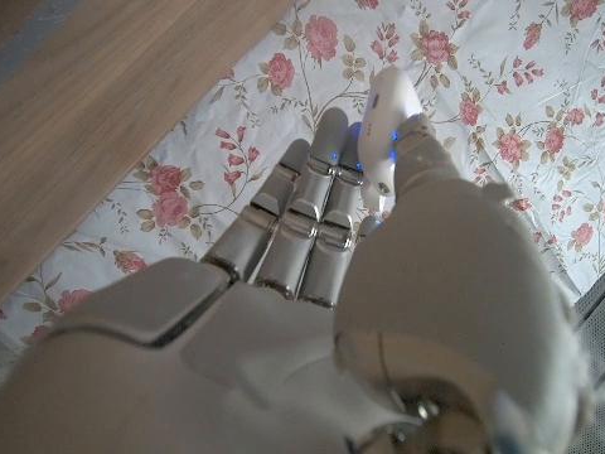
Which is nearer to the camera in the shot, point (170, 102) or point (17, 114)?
point (17, 114)

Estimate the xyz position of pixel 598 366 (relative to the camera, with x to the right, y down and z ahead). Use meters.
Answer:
(1.234, 0.538, 0.985)

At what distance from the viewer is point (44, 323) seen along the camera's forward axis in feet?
1.748

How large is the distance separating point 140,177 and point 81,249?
0.143 meters

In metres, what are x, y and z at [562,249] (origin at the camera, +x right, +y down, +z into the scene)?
(0.602, 0.047, 0.566)

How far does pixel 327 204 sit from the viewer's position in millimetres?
130

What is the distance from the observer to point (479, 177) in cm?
54.2

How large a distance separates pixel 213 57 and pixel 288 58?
0.134 metres

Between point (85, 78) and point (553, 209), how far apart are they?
806mm

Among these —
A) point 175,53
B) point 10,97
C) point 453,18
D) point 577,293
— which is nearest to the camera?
point 10,97

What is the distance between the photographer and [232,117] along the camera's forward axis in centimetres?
51.8

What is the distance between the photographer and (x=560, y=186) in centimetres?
54.5

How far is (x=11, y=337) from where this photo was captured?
541 millimetres

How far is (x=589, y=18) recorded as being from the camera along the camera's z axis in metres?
0.498

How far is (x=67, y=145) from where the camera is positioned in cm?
34.3

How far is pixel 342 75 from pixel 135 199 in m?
0.412

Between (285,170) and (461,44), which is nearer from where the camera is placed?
(285,170)

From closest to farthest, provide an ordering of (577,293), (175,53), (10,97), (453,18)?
(10,97)
(175,53)
(453,18)
(577,293)

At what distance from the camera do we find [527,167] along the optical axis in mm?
537

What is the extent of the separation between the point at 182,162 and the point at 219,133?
0.262 ft

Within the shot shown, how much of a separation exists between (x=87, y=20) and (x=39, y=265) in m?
0.397

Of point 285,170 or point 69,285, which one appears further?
point 69,285

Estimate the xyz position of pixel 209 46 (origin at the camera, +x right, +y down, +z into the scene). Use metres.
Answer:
(-0.117, -0.220, 0.399)
